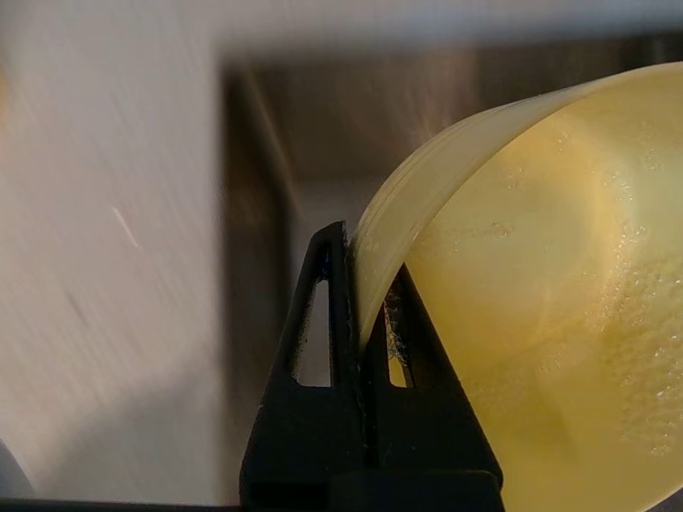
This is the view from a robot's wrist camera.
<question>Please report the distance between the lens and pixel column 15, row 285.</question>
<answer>I'd estimate 209 millimetres.</answer>
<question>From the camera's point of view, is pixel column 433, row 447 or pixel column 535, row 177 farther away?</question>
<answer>I think pixel column 535, row 177.</answer>
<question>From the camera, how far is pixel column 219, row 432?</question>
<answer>206 millimetres, roughly.</answer>
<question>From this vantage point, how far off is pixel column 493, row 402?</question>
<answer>Close to 163 millimetres.</answer>
